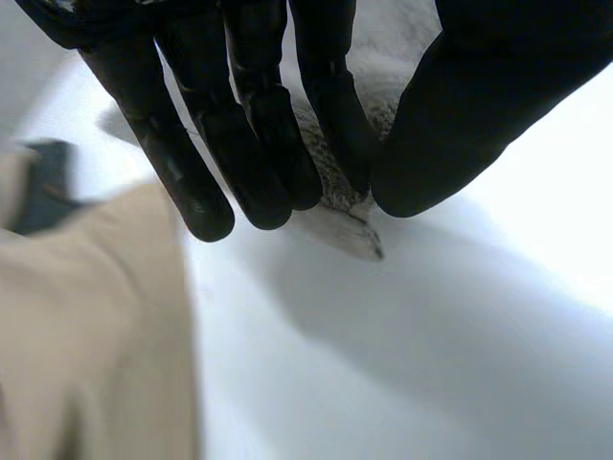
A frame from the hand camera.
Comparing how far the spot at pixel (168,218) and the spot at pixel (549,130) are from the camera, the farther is the spot at pixel (168,218).
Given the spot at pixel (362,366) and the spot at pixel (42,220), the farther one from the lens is the spot at pixel (42,220).
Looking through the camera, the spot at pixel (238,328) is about 20.6 centimeters away.
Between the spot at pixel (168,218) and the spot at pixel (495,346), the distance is 20.8 centimeters.
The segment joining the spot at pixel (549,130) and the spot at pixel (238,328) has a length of 20.3 centimeters.
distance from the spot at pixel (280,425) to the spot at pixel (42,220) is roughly 25.8 centimeters
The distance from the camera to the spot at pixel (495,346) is 17.6 centimeters.
